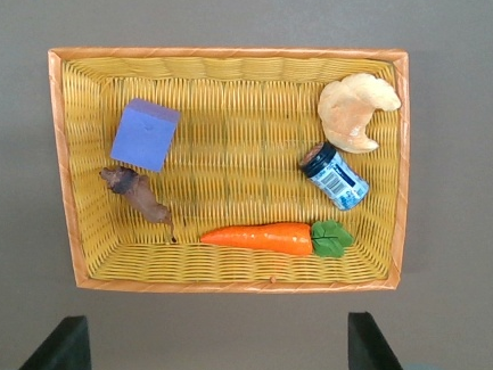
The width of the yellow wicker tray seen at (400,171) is 398 millimeters.
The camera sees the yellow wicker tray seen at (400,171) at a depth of 508 millimeters.
